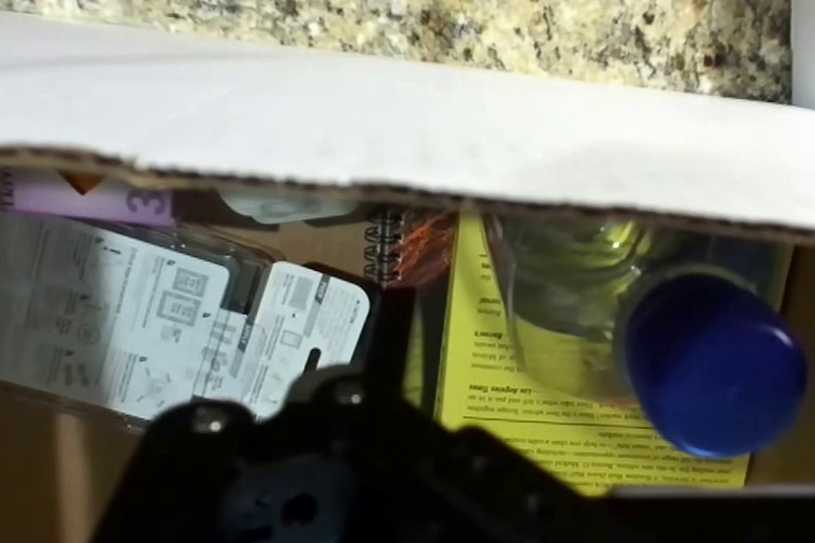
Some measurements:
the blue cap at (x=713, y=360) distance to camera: 5.3 inches
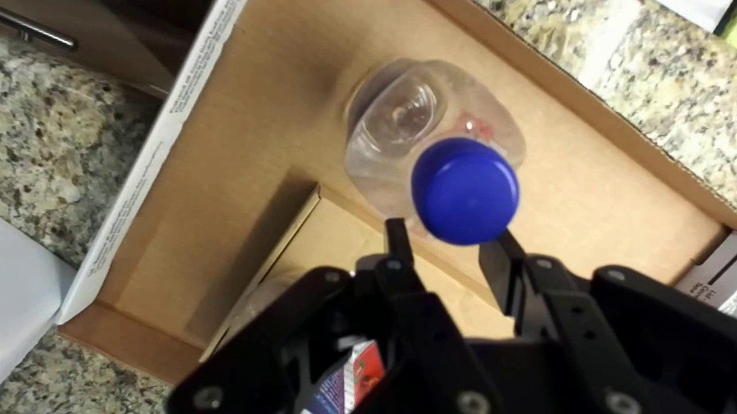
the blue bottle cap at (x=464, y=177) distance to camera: 4.6 inches
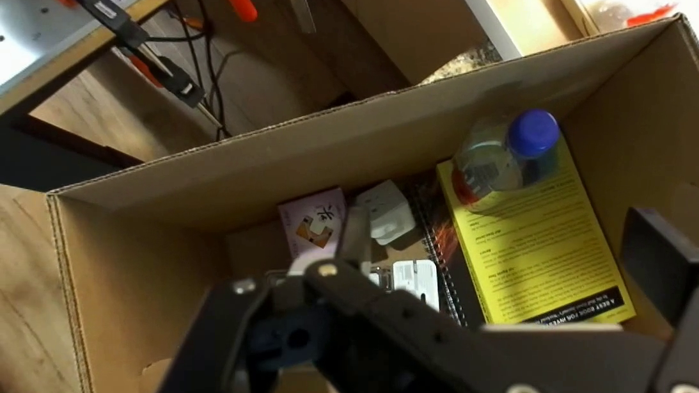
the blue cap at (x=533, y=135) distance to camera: 12.1 inches
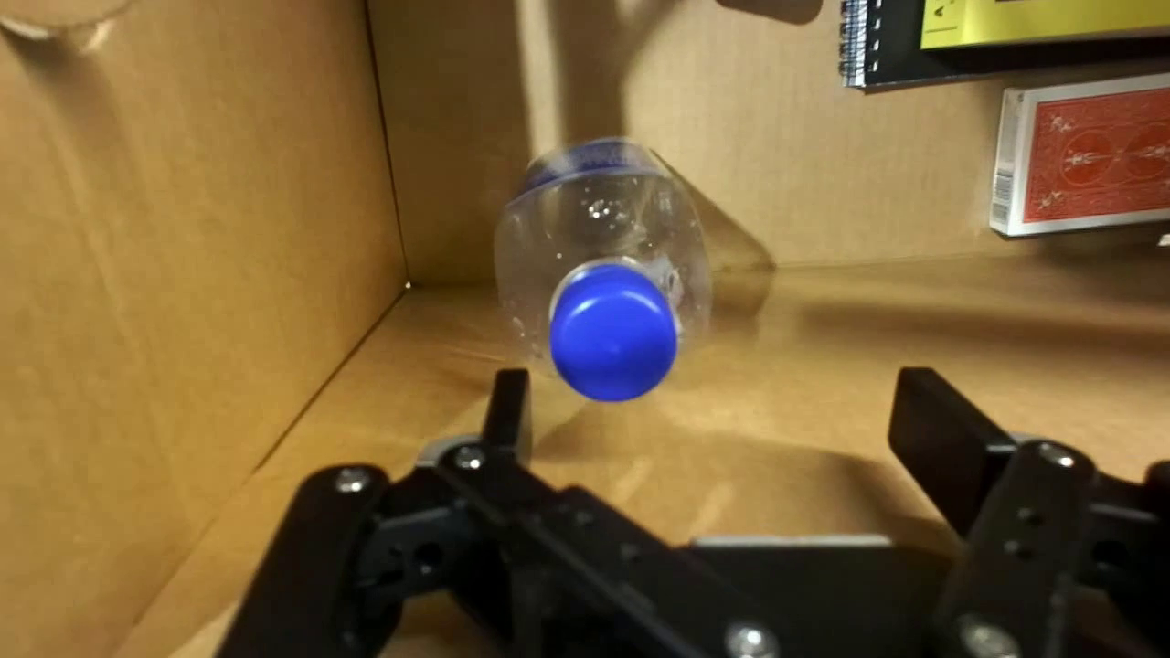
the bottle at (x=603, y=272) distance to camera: 6.2 inches
